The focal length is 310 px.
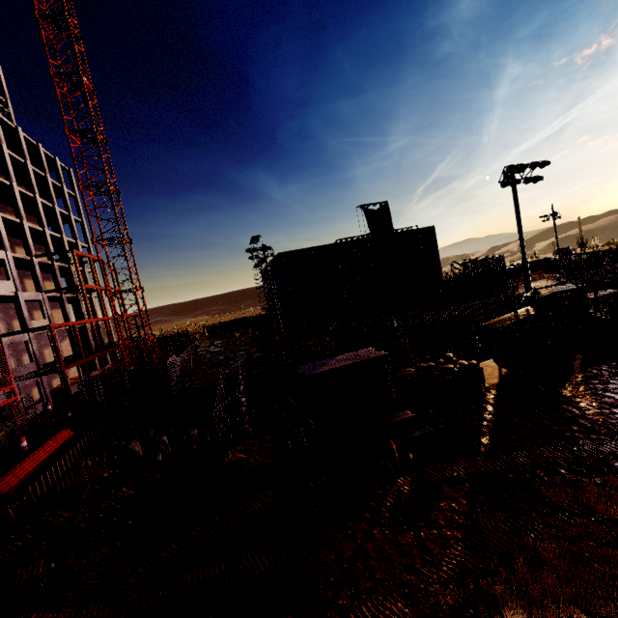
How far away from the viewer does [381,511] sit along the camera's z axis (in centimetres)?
903

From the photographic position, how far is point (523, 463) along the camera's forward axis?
386 inches

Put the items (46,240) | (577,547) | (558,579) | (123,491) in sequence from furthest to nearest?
(46,240) > (123,491) > (577,547) > (558,579)

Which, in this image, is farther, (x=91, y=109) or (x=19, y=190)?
(x=19, y=190)

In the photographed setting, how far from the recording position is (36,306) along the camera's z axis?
1537 inches

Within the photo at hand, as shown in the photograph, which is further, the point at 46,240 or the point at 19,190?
the point at 46,240

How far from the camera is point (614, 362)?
1555 cm

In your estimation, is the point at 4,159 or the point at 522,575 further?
the point at 4,159

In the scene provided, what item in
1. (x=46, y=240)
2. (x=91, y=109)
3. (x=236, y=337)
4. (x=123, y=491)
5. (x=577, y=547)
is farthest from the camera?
(x=236, y=337)

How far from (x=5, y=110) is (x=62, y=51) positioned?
17.0 metres

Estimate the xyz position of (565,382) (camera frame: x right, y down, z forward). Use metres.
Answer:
(11.48, 3.31, 13.84)

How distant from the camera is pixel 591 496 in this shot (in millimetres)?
7867

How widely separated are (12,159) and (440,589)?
52.1m

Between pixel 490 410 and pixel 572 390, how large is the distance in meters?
3.95

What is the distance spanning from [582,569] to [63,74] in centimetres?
4398

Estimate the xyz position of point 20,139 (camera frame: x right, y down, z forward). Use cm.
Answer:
(-3381, -1988, 3625)

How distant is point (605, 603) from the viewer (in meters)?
5.77

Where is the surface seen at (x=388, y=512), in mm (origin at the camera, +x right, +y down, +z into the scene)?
(2306, 5884, 8945)

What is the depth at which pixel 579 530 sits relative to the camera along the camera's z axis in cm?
725

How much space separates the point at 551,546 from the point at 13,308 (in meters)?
48.2

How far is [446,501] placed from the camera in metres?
8.91

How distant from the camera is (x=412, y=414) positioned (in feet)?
42.1

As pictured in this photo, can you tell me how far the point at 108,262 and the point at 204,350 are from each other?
2268 cm
